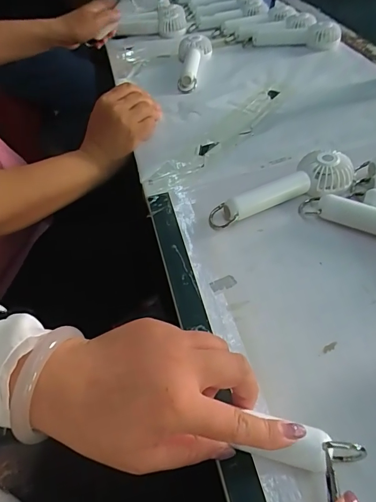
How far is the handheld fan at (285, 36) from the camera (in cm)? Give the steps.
Endpoints: (253, 45), (341, 33)
Real span ≈ 15.8 cm
Apparent span = √((341 − 253)² + (45 − 33)²) = 89 px
Focal length ≈ 390 px
Depth = focal length × real span ÷ apparent span = 390 × 15.8 ÷ 89 = 69.2 cm
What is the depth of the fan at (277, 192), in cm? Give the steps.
Endpoints: (210, 213), (353, 169)
Real span ≈ 15.7 cm
Apparent span = √((353 − 210)² + (213 − 169)²) = 150 px
Depth = focal length × real span ÷ apparent span = 390 × 15.7 ÷ 150 = 40.8 cm
